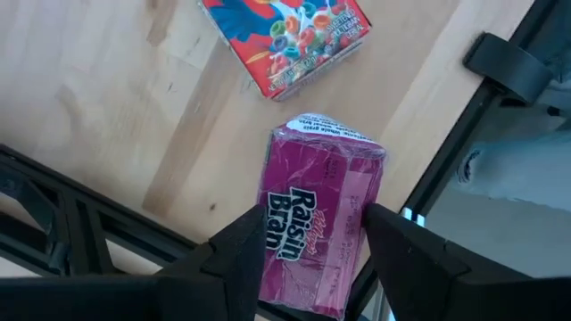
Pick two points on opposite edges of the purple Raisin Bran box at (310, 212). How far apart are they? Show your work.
Physical size: about 3.9 cm
Opposite edges: (257, 199), (360, 224)
Apparent size = sqrt((360 - 257)^2 + (224 - 199)^2) = 106 px
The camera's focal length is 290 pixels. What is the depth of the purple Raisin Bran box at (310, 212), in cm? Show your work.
Depth = focal length * physical size / apparent size = 290 * 3.9 / 106 = 10.7 cm
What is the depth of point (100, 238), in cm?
19.9
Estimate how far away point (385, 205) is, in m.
0.227
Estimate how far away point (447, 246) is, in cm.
7.0
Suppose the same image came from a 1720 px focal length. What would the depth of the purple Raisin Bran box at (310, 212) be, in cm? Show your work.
Depth = focal length * physical size / apparent size = 1720 * 3.9 / 106 = 63.3 cm
